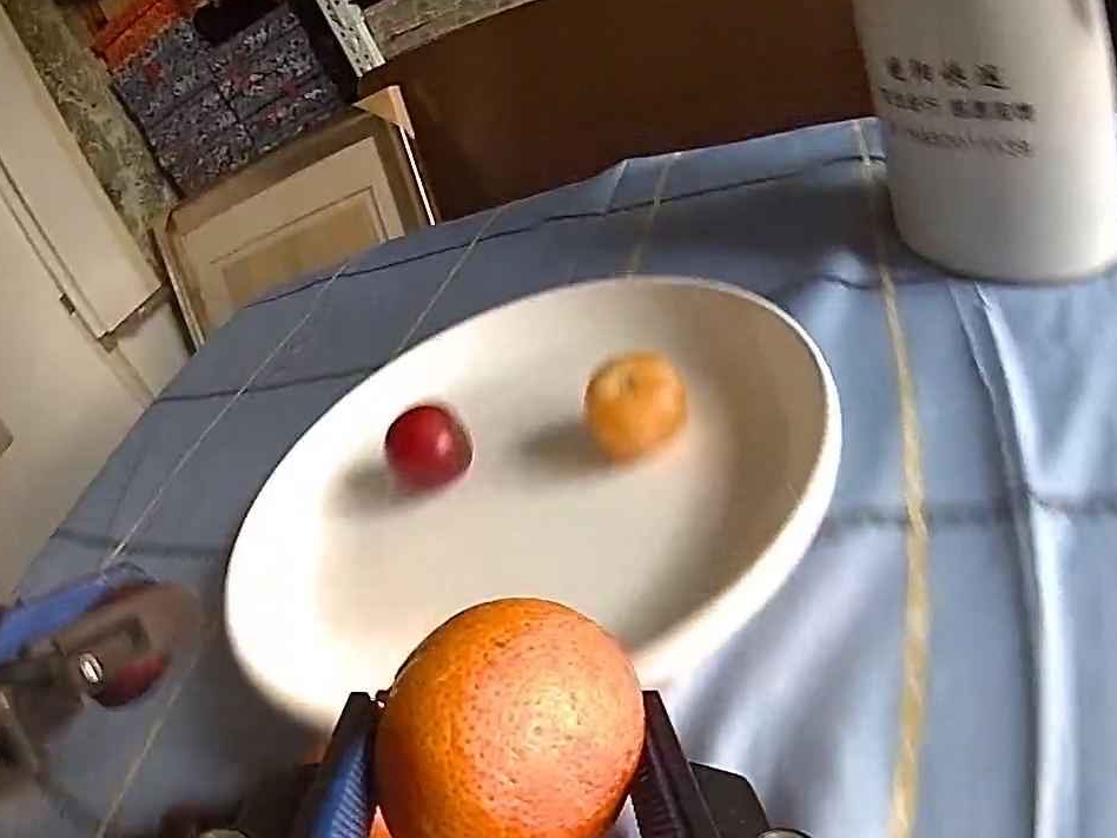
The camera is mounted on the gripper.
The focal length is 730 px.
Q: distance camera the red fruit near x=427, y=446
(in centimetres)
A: Roughly 31.1 cm.
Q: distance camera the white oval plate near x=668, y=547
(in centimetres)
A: Roughly 25.2 cm.
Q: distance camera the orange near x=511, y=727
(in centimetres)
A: Roughly 9.6 cm.
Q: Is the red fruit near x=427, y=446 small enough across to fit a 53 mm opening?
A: Yes.
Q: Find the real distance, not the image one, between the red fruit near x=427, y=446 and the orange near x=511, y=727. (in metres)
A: Roughly 0.226 m.
